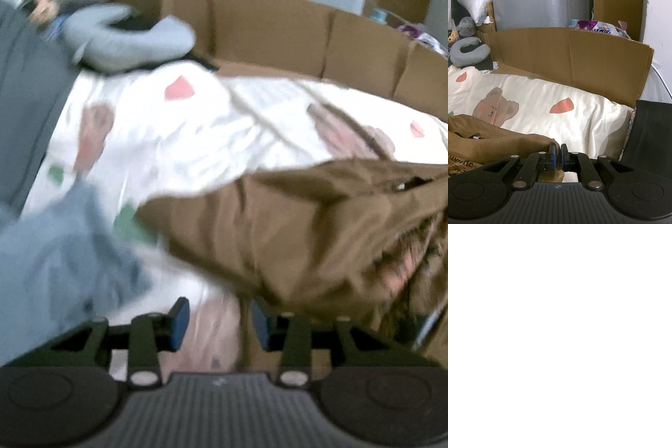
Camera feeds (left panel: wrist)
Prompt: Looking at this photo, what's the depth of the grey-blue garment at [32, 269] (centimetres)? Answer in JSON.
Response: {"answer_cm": 21.3}

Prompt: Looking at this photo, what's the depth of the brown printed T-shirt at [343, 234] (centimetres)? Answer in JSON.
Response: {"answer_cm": 27.2}

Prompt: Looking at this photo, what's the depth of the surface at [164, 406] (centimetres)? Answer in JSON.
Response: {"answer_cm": 4.4}

